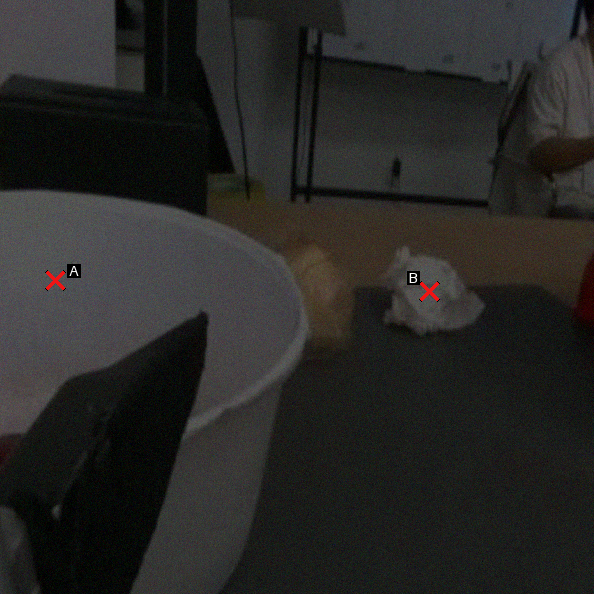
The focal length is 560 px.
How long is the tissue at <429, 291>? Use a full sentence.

In the real world, the longest dimension of the tissue at <429, 291> is about 92 mm.

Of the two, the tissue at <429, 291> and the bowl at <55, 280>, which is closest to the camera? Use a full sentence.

Checking the tissue at <429, 291> against the bowl at <55, 280>, the one with less depth is the bowl.

